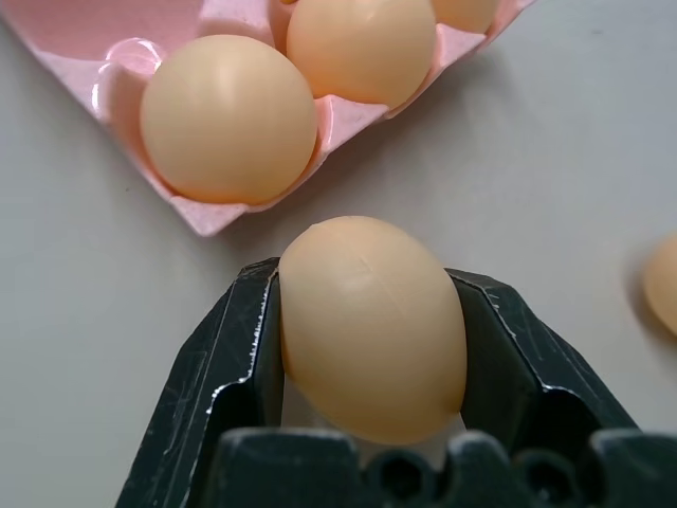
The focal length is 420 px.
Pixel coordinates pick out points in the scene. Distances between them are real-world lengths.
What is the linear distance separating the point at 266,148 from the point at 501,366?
2.46 inches

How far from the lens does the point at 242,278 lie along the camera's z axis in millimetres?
87

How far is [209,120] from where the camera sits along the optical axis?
85 millimetres

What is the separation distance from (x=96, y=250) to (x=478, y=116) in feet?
0.434

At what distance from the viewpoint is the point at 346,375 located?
0.073 m

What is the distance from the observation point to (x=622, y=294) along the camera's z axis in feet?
0.435

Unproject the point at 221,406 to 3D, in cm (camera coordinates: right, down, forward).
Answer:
(-1.6, 2.2, 5.9)

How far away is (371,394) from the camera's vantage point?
0.239ft

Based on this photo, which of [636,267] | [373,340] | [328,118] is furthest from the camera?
[636,267]

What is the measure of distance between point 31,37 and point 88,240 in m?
0.052

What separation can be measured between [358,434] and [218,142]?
64 mm

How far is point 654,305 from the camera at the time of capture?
4.78 inches

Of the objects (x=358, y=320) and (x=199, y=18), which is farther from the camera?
(x=199, y=18)

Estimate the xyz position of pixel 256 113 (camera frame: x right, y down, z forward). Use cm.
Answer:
(-1.6, -2.9, 8.7)

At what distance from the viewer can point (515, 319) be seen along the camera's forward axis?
0.233 ft

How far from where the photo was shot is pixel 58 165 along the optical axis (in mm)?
119

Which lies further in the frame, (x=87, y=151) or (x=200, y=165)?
(x=87, y=151)

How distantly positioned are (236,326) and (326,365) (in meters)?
0.017

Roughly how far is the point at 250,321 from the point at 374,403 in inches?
1.03

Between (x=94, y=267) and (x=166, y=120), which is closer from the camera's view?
(x=166, y=120)

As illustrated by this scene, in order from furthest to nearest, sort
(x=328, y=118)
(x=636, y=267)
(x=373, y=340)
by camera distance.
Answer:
(x=636, y=267) > (x=328, y=118) > (x=373, y=340)

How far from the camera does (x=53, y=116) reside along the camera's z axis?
0.410 feet

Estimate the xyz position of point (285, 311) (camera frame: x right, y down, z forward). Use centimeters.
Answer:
(-0.9, 1.1, 8.1)
